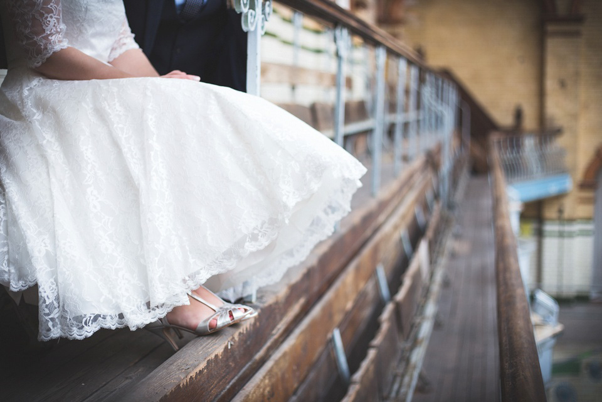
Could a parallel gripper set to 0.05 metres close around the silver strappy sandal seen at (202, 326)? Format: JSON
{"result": false}
